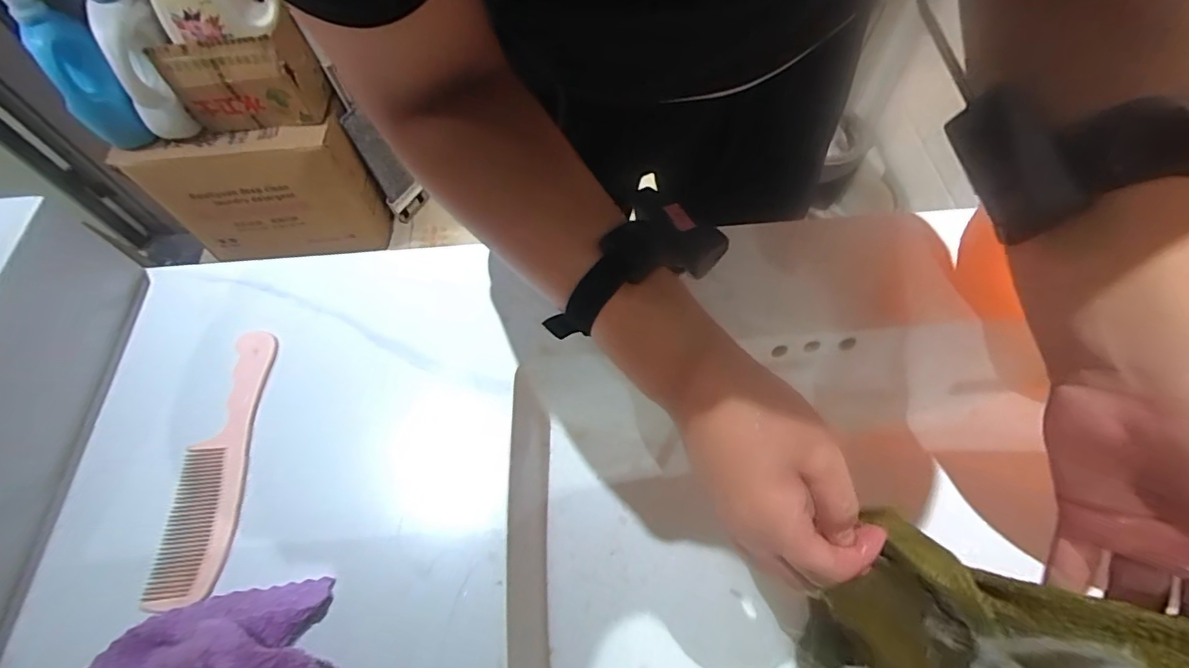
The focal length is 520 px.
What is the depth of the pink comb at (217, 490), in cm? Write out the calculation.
Edge pixels: (260, 331), (174, 609)
True size ≈ 22.4 cm
Size in the image = √((260 − 174)² + (609 − 331)²) = 291 px
Distance = focal length × true size ÷ size in the image = 520 × 22.4 ÷ 291 = 40.0 cm
